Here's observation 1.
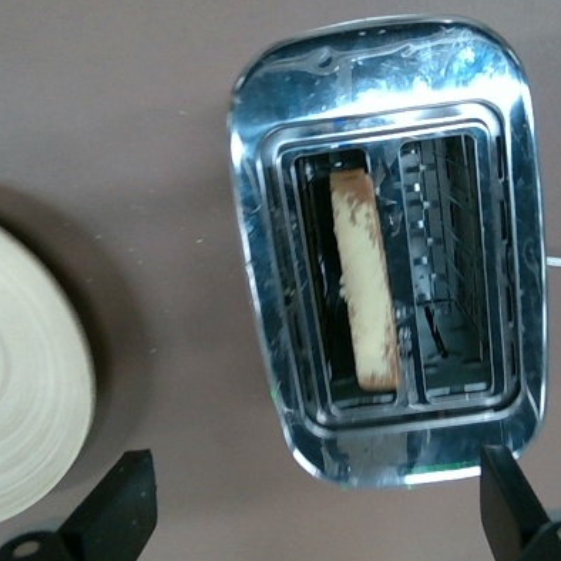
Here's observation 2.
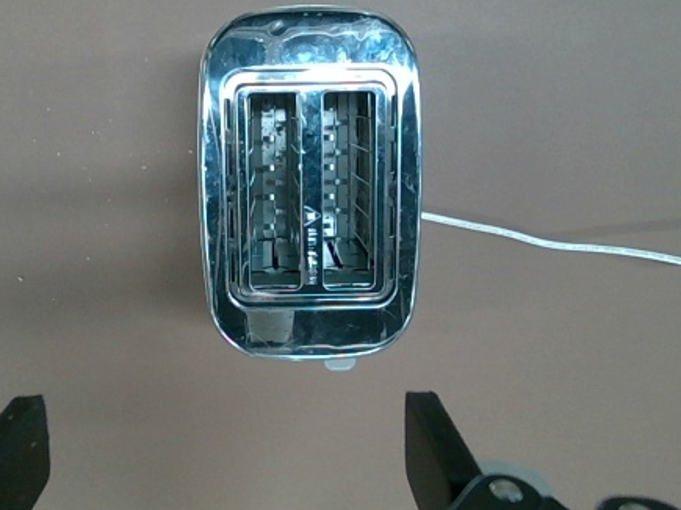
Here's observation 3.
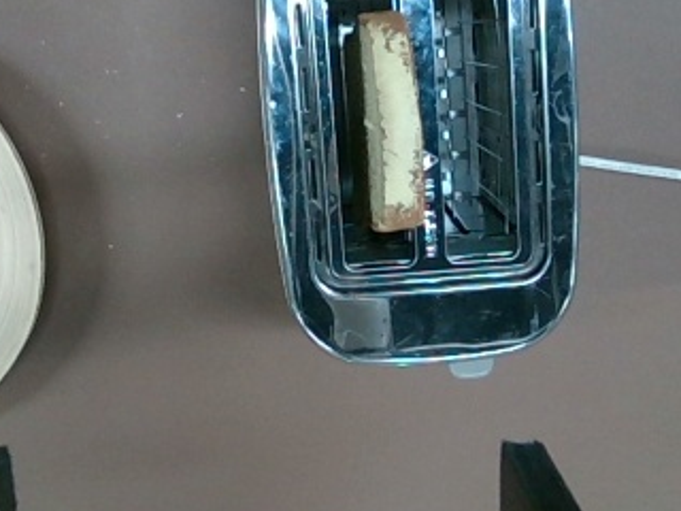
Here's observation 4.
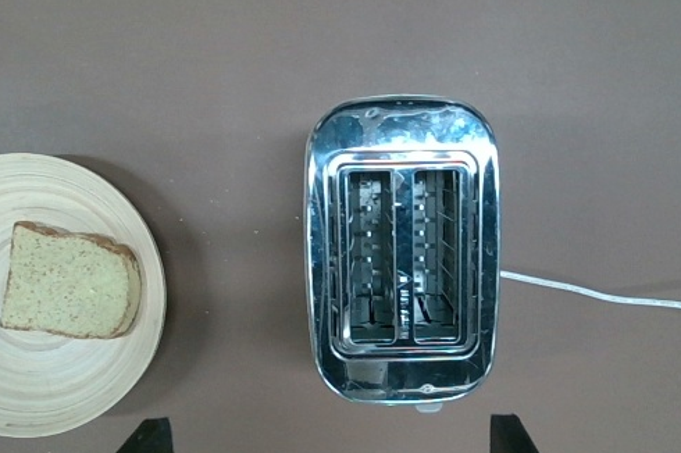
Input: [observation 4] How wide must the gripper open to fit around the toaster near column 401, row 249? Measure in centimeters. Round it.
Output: 16 centimeters
